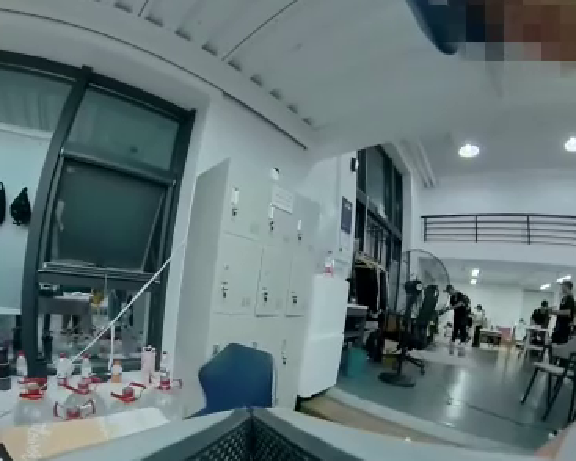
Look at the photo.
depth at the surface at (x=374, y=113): 234 cm
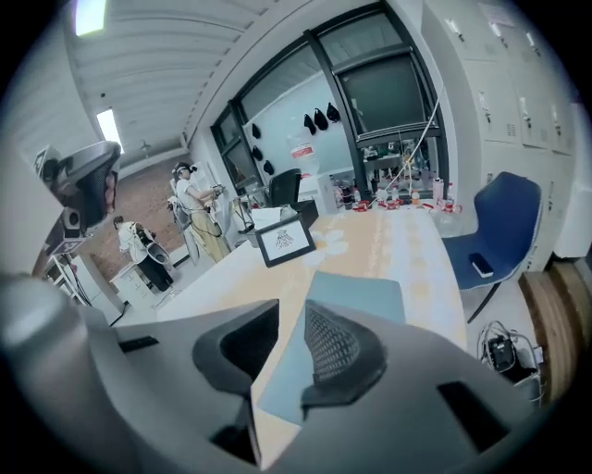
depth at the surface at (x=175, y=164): 284 cm
